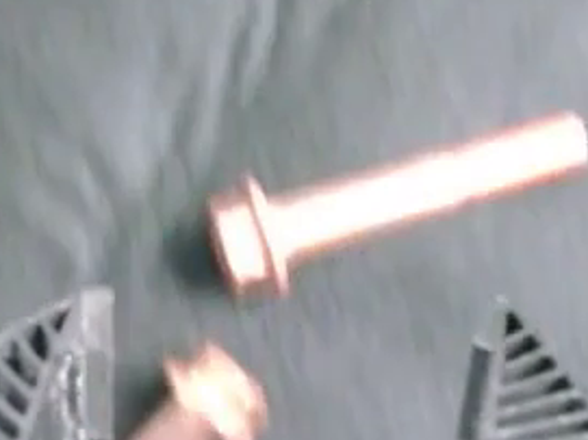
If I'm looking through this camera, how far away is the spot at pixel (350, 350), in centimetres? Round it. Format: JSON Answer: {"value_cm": 18}
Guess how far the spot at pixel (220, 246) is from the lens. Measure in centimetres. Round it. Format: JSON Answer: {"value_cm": 17}
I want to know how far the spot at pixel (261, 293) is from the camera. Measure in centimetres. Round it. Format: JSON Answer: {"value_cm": 18}
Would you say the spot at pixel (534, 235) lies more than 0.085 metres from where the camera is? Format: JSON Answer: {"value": true}
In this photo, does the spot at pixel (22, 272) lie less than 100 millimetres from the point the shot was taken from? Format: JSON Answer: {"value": false}
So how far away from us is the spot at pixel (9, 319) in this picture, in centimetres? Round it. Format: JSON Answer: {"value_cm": 17}
